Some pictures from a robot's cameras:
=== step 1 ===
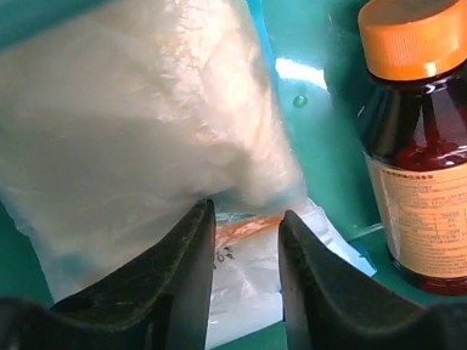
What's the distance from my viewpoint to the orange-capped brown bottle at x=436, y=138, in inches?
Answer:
5.1 inches
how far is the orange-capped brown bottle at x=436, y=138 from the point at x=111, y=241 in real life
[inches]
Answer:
3.8 inches
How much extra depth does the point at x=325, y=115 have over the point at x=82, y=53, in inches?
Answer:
2.1 inches
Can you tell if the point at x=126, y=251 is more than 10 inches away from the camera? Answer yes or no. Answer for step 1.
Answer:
no
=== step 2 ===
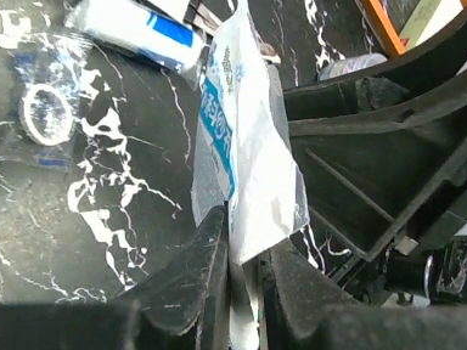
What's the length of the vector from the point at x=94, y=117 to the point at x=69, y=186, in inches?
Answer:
1.9 inches
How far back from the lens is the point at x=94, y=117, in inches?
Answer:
12.8 inches
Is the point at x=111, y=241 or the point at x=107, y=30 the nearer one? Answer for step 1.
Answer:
the point at x=107, y=30
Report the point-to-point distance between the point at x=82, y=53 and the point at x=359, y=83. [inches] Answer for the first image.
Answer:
3.6 inches
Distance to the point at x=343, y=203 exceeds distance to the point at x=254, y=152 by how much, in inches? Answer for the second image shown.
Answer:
3.7 inches
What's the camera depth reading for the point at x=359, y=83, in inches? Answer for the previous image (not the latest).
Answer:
6.3 inches
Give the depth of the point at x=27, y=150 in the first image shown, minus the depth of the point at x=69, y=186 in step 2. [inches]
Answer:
-7.6 inches
